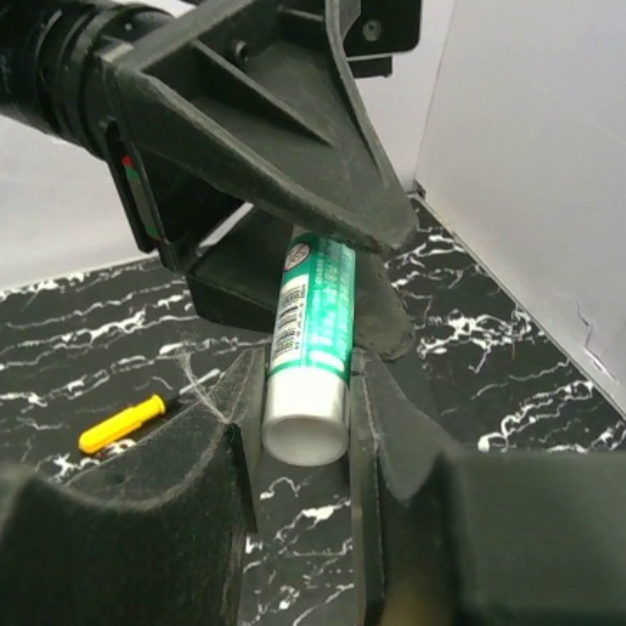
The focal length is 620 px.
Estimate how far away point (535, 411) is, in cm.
67.1
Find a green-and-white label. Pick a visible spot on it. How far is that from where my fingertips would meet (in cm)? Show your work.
Where the fingertips would meet: pixel (309, 362), depth ≈ 14.9 cm
Green-and-white label: pixel (313, 328), depth ≈ 14.2 cm
Ahead = object depth - fingertip depth = 14.2 - 14.9 = -0.7 cm
Right of the fingertips ≈ 0.1 cm
Down from the fingertips ≈ -0.8 cm
Distance = √(ahead² + right² + down²) = √((-0.7)² + 0.1² + (-0.8)²) = 1.1 cm
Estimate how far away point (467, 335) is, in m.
0.740
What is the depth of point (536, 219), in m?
0.775
